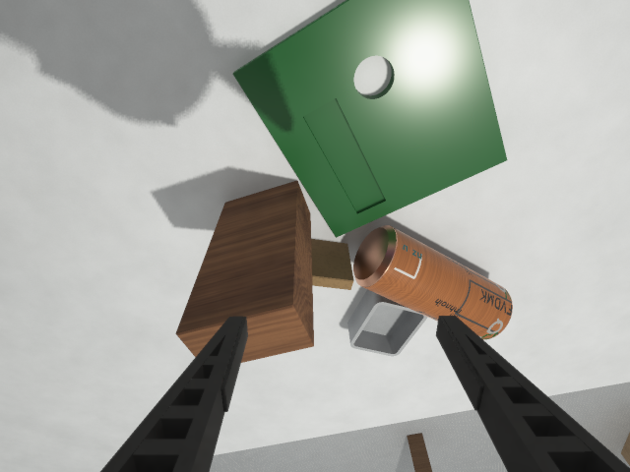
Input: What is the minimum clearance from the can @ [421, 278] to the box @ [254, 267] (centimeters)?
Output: 5
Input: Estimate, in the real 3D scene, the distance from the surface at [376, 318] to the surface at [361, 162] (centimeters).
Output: 17
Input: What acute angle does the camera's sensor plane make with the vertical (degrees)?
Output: 55
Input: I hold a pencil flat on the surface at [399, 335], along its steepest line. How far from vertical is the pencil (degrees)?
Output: 1
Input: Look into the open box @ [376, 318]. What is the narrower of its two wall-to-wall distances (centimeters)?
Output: 5
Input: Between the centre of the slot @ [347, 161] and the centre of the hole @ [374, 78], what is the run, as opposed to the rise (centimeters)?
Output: 6
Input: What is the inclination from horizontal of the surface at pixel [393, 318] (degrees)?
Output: 0
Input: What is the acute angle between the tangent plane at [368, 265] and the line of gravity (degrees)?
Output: 0
